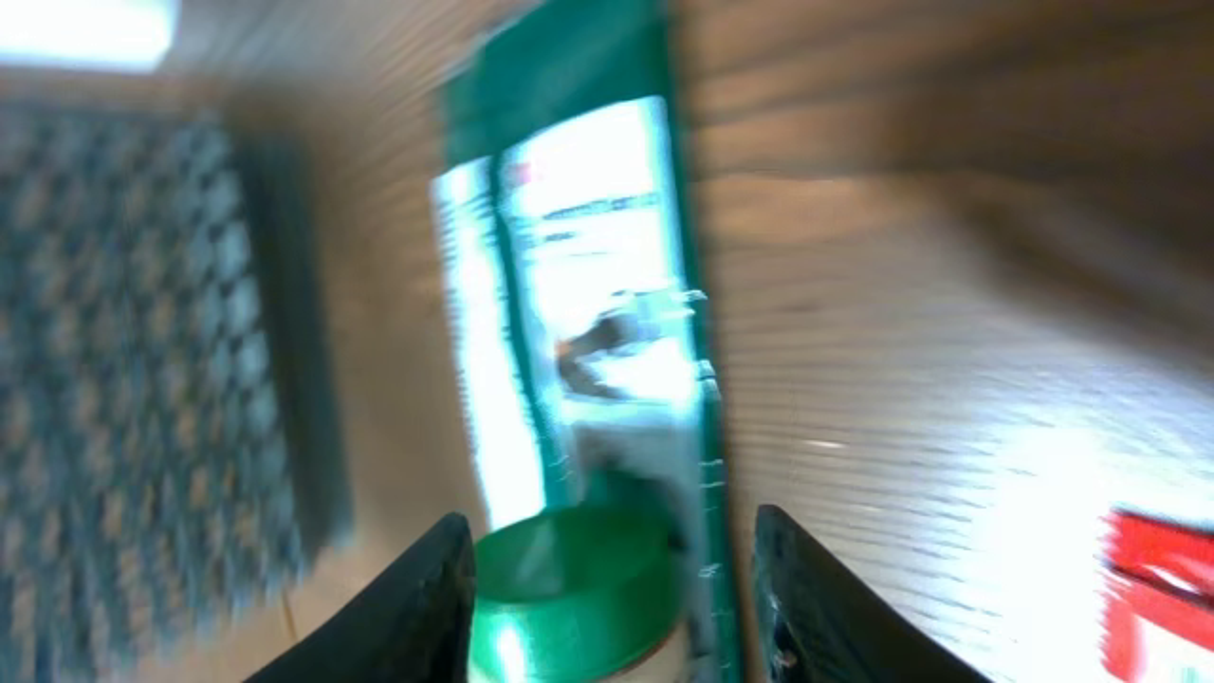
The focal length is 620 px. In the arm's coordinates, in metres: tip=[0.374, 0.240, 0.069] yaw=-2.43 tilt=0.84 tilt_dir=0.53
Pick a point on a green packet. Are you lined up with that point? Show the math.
Green packet: at (562, 205)
Where the gripper would land if it went straight down: (848, 422)
Gap right in the image ≈ -0.096 m
Gap up in the image ≈ 0.045 m
Image right, in the arm's axes = (cos(yaw), sin(yaw)) = (cos(-2.43), sin(-2.43)) = (-0.757, -0.653)
Image up, in the arm's axes = (-sin(yaw), cos(yaw)) = (0.653, -0.757)
Move = gap right · image right + gap up · image up = -0.096 · (-0.757, -0.653) + 0.045 · (0.653, -0.757) = (0.102, 0.029) m
New position = tip + move = (0.374, 0.240) + (0.102, 0.029) = (0.476, 0.269) m
Length of the move = √(0.102² + 0.029²) = 0.106 m
Lined up (within 0.02 m)? 0.106 ≥ 0.02, so no
